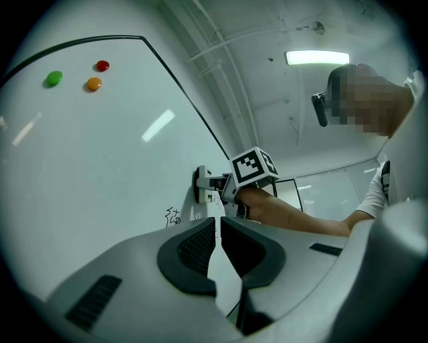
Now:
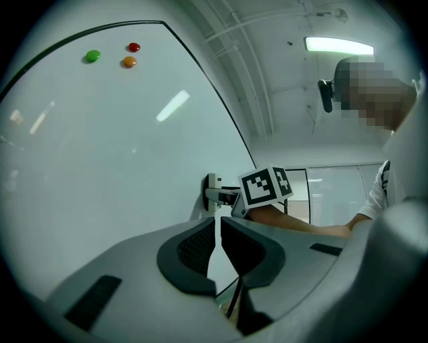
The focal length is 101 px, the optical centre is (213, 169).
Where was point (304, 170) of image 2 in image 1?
[293, 180]
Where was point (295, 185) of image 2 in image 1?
[286, 193]
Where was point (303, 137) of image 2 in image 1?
[288, 148]
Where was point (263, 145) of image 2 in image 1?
hidden
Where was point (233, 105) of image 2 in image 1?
[218, 123]
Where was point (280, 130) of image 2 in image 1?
[265, 143]
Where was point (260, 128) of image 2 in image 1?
[246, 144]
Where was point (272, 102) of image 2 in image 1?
[256, 118]
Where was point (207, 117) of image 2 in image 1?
[187, 142]
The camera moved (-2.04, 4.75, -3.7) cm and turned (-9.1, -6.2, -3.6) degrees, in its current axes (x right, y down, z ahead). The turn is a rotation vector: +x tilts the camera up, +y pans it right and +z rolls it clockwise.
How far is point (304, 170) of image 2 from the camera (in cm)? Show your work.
Match in image 1: (293, 180)
Lens distortion: too large to triangulate
Estimated depth ≈ 164.9 cm
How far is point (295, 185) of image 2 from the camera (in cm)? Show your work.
Match in image 1: (286, 193)
Lens distortion: too large to triangulate
Estimated depth ≈ 194.4 cm
